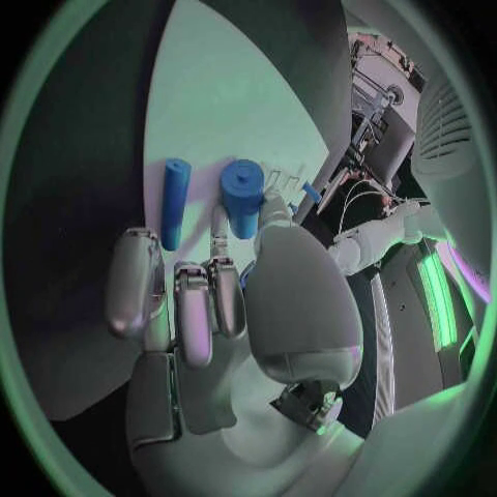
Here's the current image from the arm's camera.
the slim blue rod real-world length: 5.1 cm
